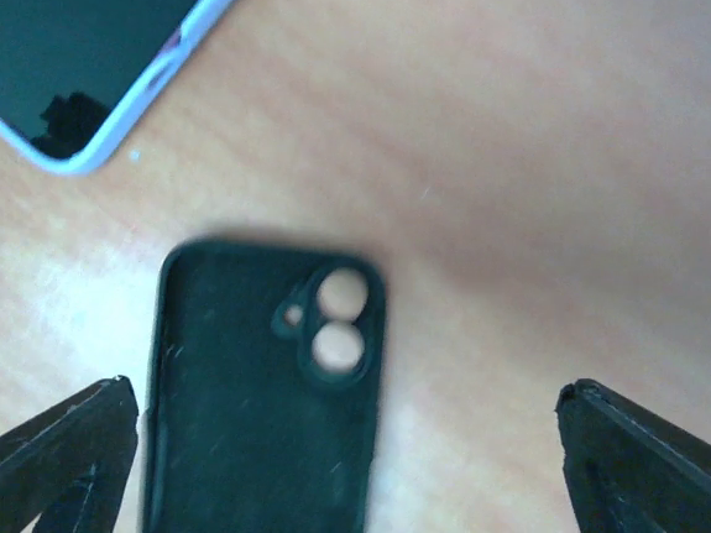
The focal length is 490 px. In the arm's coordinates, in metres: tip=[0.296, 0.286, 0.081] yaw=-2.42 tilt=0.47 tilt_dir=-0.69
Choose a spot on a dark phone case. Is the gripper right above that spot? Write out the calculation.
Dark phone case: at (262, 439)
Spot straight below the gripper: (363, 337)
Gap right in the picture ≈ -0.034 m
Gap up in the picture ≈ -0.035 m
Picture right, in the arm's axes = (cos(yaw), sin(yaw)) = (cos(-2.42), sin(-2.42)) = (-0.751, -0.661)
Picture up, in the arm's axes = (-sin(yaw), cos(yaw)) = (0.661, -0.751)
Move = gap right × picture right + gap up × picture up = -0.034 × (-0.751, -0.661) + (-0.035) × (0.661, -0.751) = (0.002, 0.049) m
Goal = tip + move = (0.296, 0.286) + (0.002, 0.049) = (0.298, 0.335) m
Distance to move = √(0.002² + 0.049²) = 0.049 m
Lined up (within 0.02 m)? 0.049 ≥ 0.02, so no
